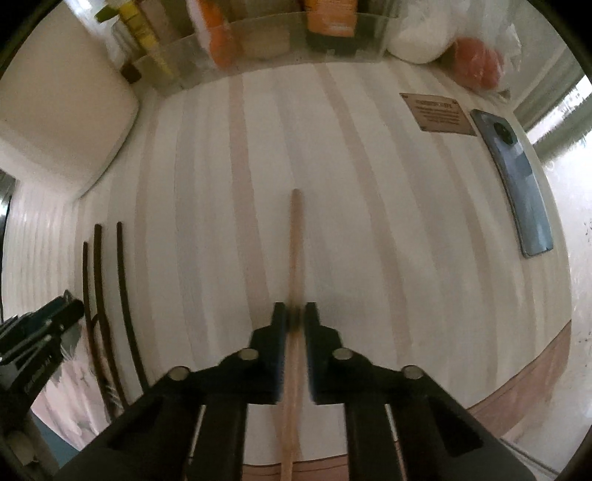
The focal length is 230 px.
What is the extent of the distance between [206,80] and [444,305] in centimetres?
29.0

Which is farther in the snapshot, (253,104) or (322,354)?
(253,104)

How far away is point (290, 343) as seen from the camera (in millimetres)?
123

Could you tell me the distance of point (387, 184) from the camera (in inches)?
5.64

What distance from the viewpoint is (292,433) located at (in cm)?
11.5

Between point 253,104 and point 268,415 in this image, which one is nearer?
point 268,415

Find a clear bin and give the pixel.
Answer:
(281, 40)

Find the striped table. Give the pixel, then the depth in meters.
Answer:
(389, 229), 0.138 meters

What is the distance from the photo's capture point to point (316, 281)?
0.443ft

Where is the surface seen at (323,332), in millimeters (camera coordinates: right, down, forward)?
(12, 35, 96)

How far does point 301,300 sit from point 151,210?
0.133 metres

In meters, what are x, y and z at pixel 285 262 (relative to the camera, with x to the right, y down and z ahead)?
(-0.007, 0.007, 0.139)

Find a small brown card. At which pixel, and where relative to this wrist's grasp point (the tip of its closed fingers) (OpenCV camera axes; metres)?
[438,116], offset (0.128, -0.160, 0.024)

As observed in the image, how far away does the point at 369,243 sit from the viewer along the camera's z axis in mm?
137

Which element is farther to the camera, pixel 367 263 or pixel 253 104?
pixel 253 104

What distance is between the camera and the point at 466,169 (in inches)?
5.61

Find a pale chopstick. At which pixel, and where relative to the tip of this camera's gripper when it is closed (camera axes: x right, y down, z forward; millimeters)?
(295, 236), offset (-2, -46, 11)

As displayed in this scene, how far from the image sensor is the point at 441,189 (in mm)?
141

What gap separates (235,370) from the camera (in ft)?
0.232

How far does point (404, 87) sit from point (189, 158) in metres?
0.207

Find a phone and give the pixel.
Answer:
[514, 173]

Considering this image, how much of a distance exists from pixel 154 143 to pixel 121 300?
5.59 inches
